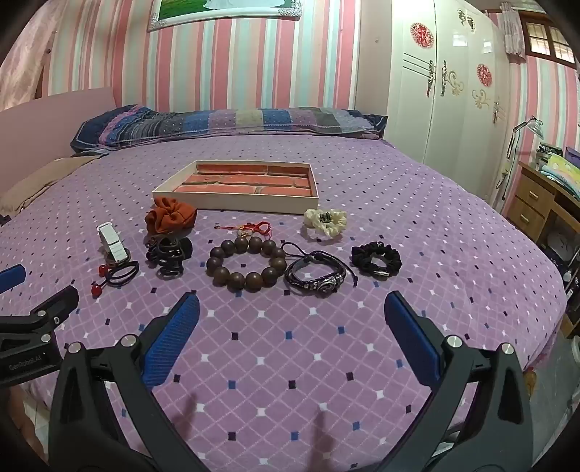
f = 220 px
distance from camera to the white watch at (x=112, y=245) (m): 0.244
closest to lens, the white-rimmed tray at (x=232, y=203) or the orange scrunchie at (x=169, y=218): orange scrunchie
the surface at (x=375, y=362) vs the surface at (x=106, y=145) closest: surface at (x=375, y=362)
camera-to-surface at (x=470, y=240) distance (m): 0.347
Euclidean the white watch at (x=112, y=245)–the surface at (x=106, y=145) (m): 1.377
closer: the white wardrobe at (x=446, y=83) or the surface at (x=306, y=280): surface at (x=306, y=280)
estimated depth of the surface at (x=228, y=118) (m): 1.166
